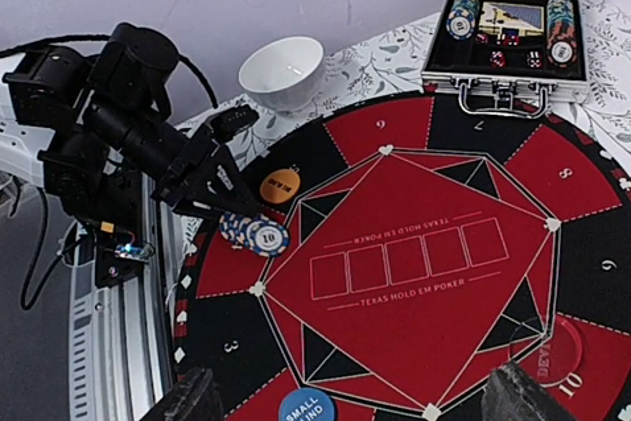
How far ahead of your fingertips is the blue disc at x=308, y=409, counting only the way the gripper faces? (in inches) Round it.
Still 6 inches.

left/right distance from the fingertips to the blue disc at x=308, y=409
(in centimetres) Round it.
Looks like 3 centimetres to the left.

